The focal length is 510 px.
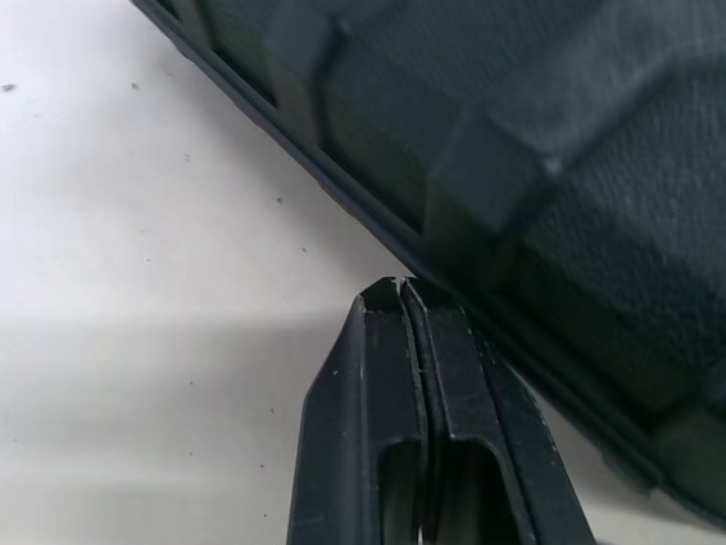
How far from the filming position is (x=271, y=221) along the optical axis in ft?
0.455

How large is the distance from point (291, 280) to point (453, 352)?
0.068 meters

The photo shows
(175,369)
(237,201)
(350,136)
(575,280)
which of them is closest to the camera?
(575,280)

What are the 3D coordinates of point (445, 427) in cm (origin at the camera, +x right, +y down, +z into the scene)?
(1.0, 1.8, 6.1)

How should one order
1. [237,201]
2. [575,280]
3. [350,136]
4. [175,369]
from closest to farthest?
[575,280]
[350,136]
[175,369]
[237,201]

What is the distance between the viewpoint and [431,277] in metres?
0.093

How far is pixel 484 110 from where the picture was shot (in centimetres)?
6.7

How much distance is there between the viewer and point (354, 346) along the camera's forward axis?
7.2 cm

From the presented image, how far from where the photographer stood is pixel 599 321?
0.066m

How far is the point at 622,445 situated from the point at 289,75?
83 millimetres

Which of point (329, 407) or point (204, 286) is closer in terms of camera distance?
point (329, 407)

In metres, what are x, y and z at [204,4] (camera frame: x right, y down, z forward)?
(-0.035, -0.060, 0.112)

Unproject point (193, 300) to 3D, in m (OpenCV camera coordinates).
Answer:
(-0.044, 0.007, 0.131)

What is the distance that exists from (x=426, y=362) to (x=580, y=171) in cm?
3.1

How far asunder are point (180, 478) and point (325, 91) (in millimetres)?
86

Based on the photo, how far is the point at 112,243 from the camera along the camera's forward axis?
0.145 meters

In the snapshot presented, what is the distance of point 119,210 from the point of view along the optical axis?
0.150 meters

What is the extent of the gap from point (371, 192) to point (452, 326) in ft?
0.120

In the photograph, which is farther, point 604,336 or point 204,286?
point 204,286

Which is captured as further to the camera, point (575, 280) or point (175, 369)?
point (175, 369)

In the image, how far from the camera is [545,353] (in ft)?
0.253

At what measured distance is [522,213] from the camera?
0.211ft
